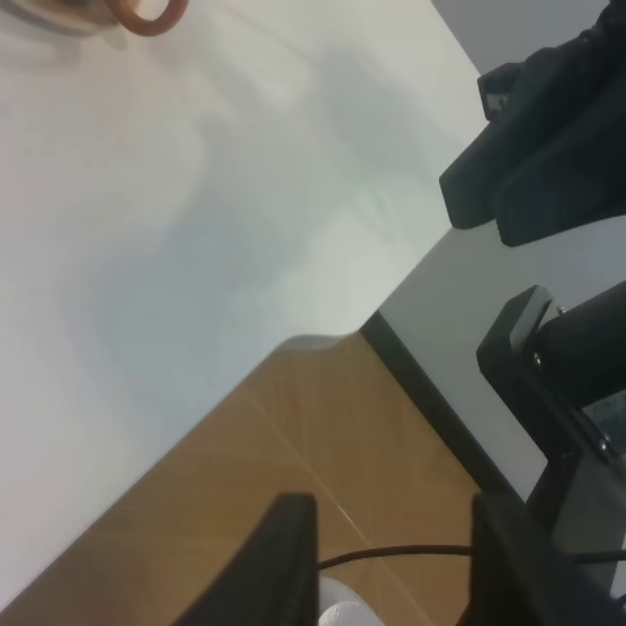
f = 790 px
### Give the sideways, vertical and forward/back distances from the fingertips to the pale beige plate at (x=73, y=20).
It needs 13.7 cm left, 5.9 cm up and 27.4 cm forward.

